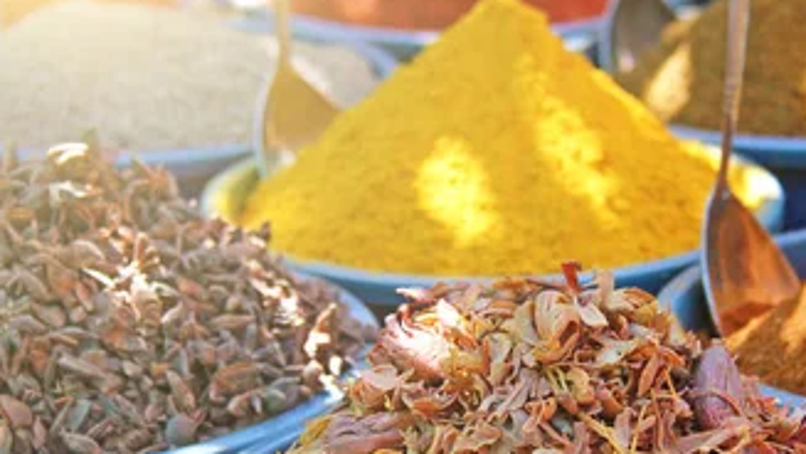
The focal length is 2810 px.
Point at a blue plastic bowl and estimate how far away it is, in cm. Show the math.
Pixel: (390, 287)
Opposite edges: (203, 208), (780, 228)
Apparent span = sqrt((780 - 203)^2 + (228 - 208)^2) = 577 px
True span: about 37.6 cm
Depth = focal length * true span / apparent span = 2810 * 37.6 / 577 = 183.1 cm
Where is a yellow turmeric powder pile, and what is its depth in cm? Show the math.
Pixel: (489, 166)
Opposite edges: (252, 196), (745, 186)
Apparent span = sqrt((745 - 252)^2 + (196 - 186)^2) = 493 px
True span: about 33.3 cm
Depth = focal length * true span / apparent span = 2810 * 33.3 / 493 = 189.8 cm
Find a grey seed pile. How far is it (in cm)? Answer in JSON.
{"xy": [129, 80], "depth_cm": 220.2}
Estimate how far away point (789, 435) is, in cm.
155.0
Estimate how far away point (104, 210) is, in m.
1.721
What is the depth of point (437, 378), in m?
1.529
